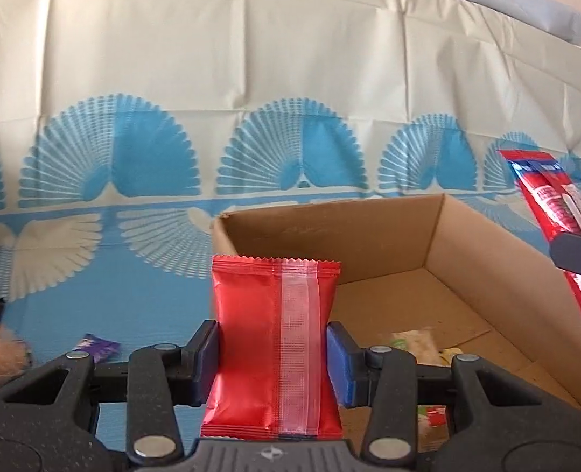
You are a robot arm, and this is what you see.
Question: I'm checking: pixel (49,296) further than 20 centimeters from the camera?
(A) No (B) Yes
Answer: (B)

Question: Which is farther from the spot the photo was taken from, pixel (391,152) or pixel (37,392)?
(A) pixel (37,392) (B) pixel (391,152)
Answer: (B)

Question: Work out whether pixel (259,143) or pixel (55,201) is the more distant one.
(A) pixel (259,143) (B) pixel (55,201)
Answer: (A)

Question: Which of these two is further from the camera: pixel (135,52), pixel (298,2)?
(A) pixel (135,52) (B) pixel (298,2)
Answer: (B)

